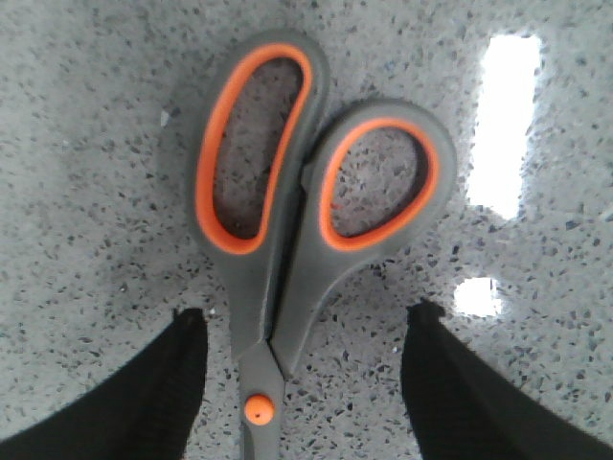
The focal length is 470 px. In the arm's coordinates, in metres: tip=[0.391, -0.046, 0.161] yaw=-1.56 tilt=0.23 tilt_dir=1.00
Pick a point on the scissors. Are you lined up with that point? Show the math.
Scissors: at (280, 273)
Spot straight below the gripper: (325, 288)
Gap right in the image ≈ -0.015 m
Gap up in the image ≈ 0.003 m
Image right, in the arm's axes = (cos(yaw), sin(yaw)) = (cos(-1.56), sin(-1.56)) = (0.011, -1.000)
Image up, in the arm's axes = (-sin(yaw), cos(yaw)) = (1.000, 0.011)
Move = gap right * image right + gap up * image up = -0.015 * (0.011, -1.000) + 0.003 * (1.000, 0.011) = (0.003, 0.015) m
Target = tip + move = (0.391, -0.046) + (0.003, 0.015) = (0.394, -0.031) m
Distance to move = sqrt(0.003^2 + 0.015^2) = 0.015 m
Lined up (within 0.02 m)? 0.015 < 0.02, so yes
